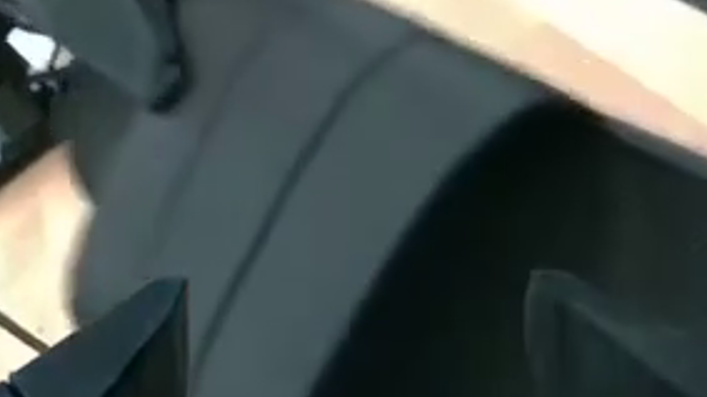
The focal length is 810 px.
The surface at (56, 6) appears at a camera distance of 171 mm.
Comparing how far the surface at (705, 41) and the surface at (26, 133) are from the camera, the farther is the surface at (26, 133).
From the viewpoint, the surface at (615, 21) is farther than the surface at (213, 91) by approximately 249 mm.
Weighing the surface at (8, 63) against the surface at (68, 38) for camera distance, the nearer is the surface at (68, 38).
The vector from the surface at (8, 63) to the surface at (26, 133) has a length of 59 mm.
